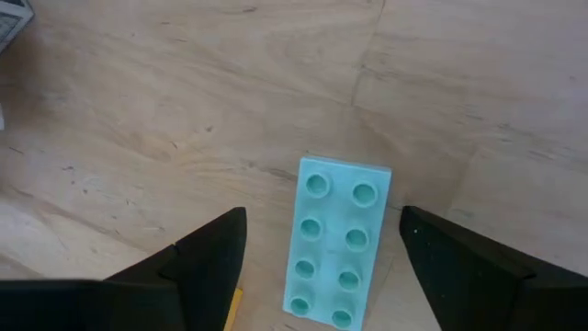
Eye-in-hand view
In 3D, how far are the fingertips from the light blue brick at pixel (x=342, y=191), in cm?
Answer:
Distance is 1.7 cm.
